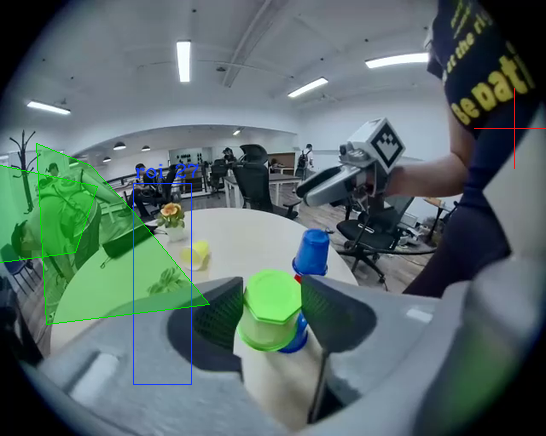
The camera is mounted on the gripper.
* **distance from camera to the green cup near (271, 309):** 0.10 meters.
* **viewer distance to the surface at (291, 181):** 2.07 meters.
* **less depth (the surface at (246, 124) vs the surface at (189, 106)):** The surface at (189, 106).
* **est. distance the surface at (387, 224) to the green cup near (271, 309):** 1.55 meters.
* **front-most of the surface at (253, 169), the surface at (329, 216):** The surface at (253, 169).
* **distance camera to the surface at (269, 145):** 5.01 meters.
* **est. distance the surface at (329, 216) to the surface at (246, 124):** 3.65 meters.
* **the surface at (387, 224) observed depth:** 1.07 meters.
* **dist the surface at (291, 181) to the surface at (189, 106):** 3.57 meters.
